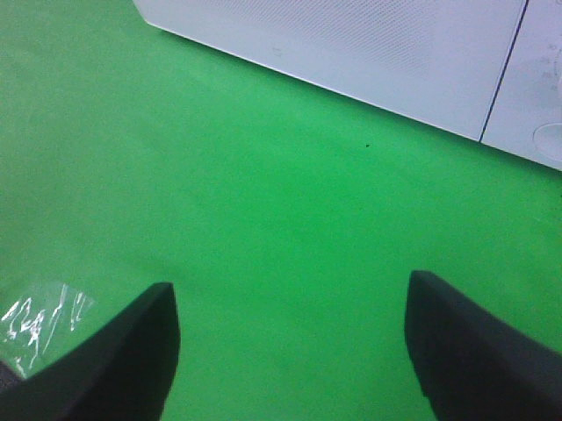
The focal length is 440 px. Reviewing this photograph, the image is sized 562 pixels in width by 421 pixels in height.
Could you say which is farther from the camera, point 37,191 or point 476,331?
point 37,191

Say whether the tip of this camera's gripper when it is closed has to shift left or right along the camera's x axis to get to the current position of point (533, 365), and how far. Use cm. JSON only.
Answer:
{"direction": "right", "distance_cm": 4.5}

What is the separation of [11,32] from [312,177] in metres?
0.398

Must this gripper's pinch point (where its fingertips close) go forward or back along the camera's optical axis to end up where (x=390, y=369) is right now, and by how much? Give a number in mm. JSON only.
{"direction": "forward", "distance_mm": 144}

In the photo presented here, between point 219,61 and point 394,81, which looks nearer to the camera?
point 394,81

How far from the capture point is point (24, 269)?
1.123ft

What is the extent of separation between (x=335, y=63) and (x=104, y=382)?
0.856 feet

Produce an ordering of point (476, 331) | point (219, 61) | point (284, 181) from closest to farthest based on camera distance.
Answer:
point (476, 331)
point (284, 181)
point (219, 61)

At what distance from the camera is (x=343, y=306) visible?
0.286 metres

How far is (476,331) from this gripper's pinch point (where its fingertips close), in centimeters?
4.9

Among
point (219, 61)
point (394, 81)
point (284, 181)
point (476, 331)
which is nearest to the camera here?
point (476, 331)

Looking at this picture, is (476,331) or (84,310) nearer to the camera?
(476,331)

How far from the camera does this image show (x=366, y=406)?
257 millimetres

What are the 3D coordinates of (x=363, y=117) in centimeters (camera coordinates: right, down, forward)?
(6.7, -6.2, 35.7)

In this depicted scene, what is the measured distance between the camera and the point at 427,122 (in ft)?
0.969

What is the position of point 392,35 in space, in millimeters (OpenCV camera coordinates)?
(64, -92, 254)

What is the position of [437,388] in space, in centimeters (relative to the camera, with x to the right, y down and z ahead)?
(3.5, 4.4, 9.9)

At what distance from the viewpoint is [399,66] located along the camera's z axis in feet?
0.888

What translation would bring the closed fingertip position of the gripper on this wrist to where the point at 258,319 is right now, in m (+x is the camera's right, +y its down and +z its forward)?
(-0.015, 0.052, 0.171)

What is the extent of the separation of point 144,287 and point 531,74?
0.709 feet

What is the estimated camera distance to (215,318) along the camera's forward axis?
0.974ft

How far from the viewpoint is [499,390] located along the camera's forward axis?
0.073 meters

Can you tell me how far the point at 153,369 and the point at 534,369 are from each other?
84 millimetres

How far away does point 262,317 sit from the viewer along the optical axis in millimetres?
292

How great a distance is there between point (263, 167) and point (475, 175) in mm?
157

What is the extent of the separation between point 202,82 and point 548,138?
0.931 ft

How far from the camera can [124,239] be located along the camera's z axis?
340 mm
